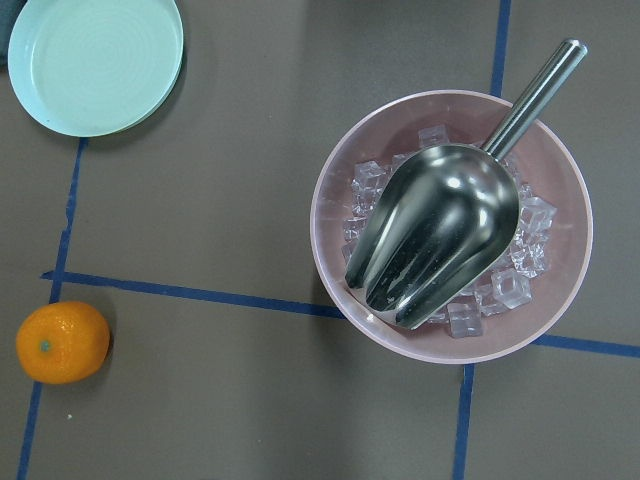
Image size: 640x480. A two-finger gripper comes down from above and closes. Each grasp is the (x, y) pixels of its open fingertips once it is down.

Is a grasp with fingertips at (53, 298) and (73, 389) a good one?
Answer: Yes

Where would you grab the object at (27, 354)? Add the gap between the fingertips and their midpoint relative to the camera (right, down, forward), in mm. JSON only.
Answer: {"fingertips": [[63, 293], [74, 391]], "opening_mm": 90, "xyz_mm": [-232, 95, 425]}

